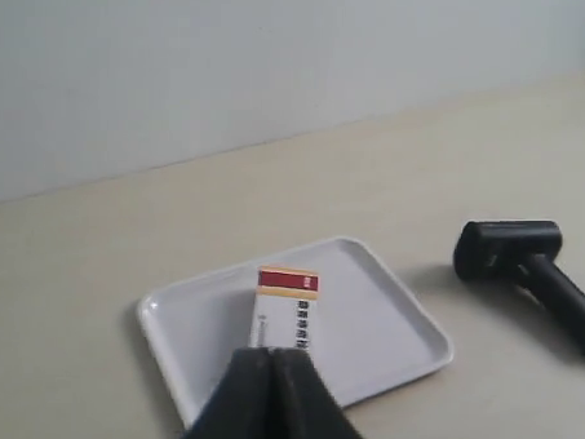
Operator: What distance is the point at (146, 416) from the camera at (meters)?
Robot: Roughly 0.524 m.
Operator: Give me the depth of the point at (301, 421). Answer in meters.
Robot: Roughly 0.089 m.
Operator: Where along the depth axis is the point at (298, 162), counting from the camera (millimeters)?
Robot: Roughly 836 mm.
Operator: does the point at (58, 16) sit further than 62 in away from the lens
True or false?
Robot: False.
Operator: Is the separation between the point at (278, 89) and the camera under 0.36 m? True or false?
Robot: False.
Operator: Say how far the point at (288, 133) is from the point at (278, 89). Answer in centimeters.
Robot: Roughly 7.6 cm.
